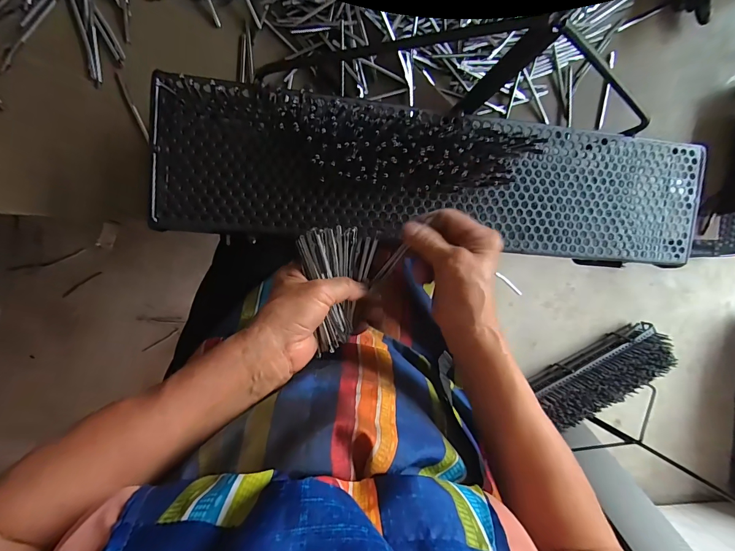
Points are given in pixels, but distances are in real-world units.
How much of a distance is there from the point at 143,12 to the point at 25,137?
0.196m

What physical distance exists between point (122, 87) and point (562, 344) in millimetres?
1174

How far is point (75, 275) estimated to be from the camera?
849 millimetres

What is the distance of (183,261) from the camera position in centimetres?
90.5

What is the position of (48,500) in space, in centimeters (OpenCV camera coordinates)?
(-20.3, 14.4, 23.0)

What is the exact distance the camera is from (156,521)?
0.188m

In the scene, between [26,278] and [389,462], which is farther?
[26,278]

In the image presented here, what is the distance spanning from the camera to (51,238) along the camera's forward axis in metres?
0.903

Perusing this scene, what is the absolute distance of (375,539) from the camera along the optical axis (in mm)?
162

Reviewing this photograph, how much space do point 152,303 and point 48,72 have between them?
24.06 inches

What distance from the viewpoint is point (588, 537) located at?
283 millimetres

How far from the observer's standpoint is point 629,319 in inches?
44.85

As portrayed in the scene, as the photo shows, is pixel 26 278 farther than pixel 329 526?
Yes

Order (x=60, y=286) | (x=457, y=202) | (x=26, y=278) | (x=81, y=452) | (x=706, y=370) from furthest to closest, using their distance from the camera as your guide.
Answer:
(x=706, y=370), (x=26, y=278), (x=60, y=286), (x=457, y=202), (x=81, y=452)

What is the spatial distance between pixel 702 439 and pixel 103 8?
1.847 meters

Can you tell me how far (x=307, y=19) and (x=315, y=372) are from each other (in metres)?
0.402

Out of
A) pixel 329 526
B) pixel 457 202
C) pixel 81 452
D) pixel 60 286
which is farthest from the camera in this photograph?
pixel 60 286

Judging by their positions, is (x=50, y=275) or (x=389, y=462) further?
(x=50, y=275)

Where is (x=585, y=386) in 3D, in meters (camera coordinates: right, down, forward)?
(0.599, 0.306, 0.992)

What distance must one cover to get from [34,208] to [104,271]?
524mm

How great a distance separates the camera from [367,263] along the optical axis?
1.149 ft

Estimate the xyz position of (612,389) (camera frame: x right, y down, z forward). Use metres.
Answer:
(0.676, 0.316, 0.996)

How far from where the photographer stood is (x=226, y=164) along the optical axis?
35.7 centimetres
